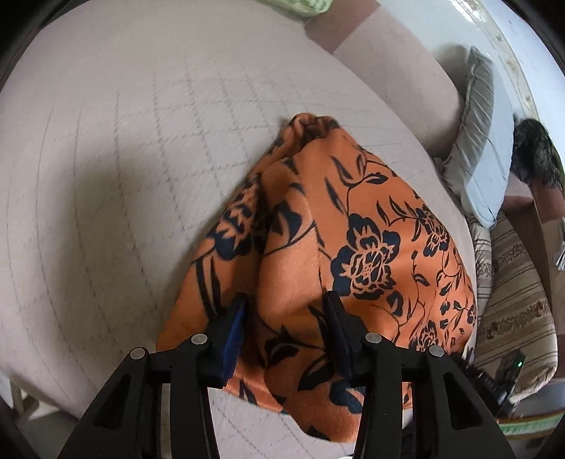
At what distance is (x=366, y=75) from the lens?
1.245 feet

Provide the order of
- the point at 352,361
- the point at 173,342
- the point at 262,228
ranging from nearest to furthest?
1. the point at 352,361
2. the point at 173,342
3. the point at 262,228

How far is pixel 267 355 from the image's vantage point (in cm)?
9.5

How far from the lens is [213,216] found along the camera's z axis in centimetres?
14.7

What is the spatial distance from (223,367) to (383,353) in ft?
0.19

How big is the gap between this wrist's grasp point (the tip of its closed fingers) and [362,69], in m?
0.53

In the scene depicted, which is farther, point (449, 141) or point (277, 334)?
point (449, 141)

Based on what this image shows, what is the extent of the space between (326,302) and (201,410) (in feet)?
0.25

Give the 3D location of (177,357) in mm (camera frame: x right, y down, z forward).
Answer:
(-37, 42, 62)

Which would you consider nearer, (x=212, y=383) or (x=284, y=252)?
(x=212, y=383)

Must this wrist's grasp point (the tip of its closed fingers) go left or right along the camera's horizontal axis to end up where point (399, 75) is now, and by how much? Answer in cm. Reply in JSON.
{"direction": "right", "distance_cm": 29.5}

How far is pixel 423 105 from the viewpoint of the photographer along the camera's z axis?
40.6 cm

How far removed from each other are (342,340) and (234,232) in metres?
0.08

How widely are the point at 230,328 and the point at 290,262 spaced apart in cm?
4.2

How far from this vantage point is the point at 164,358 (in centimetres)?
6.4

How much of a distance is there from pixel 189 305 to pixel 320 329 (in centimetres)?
6.8

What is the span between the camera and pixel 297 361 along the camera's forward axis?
0.281ft

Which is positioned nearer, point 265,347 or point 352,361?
point 352,361

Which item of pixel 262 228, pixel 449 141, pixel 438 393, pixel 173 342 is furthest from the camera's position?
pixel 449 141

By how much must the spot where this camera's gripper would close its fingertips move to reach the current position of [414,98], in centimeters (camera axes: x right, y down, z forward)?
(33.8, -39.1, 26.8)

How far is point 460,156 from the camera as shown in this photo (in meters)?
0.40

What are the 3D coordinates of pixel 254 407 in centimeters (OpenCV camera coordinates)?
(-1.9, 11.2, 11.1)

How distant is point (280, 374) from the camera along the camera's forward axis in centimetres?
8.8

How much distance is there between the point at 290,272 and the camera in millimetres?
103

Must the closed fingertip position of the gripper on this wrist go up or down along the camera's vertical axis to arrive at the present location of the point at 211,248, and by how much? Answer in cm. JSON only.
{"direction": "up", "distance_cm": 2.9}

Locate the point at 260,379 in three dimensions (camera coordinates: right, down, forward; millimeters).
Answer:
(-12, 78, 102)
